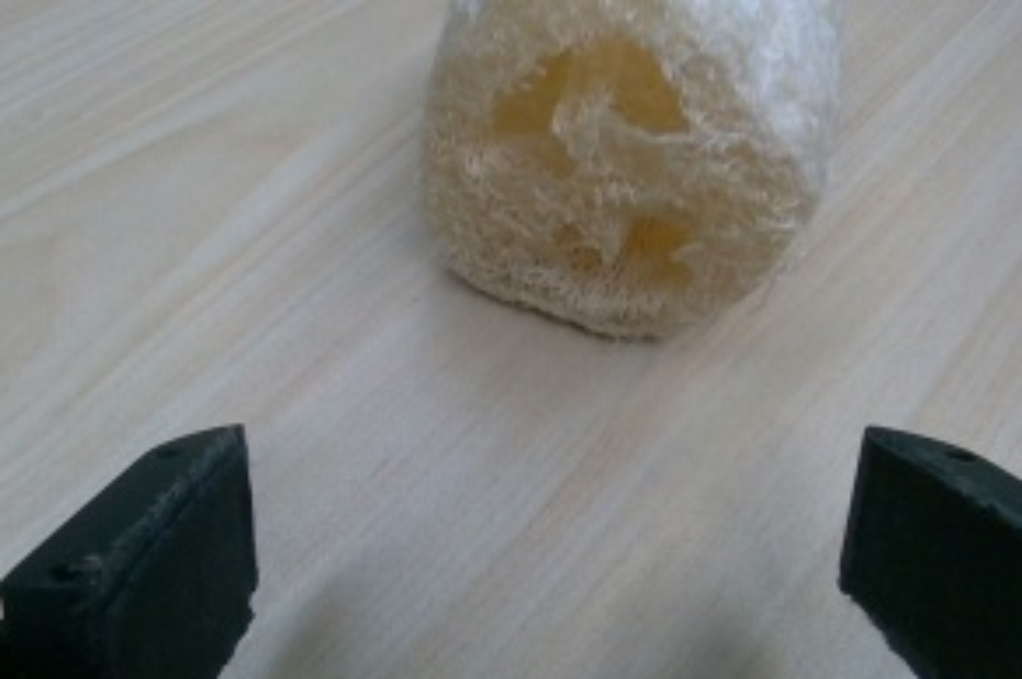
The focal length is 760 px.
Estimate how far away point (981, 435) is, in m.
0.134
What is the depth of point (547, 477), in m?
0.129
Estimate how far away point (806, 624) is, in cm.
11.8
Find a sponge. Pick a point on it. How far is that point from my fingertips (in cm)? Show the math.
Where the fingertips would meet: at (548, 470), depth ≈ 11.4 cm
Sponge: at (631, 159), depth ≈ 10.6 cm
Forward = object depth - fingertip depth = 10.6 - 11.4 = -0.8 cm
Right of the fingertips ≈ 1.1 cm
Down from the fingertips ≈ -4.4 cm
Straight-line distance = √(forward² + right² + down²) = √((-0.8)² + 1.1² + (-4.4)²) = 4.6 cm
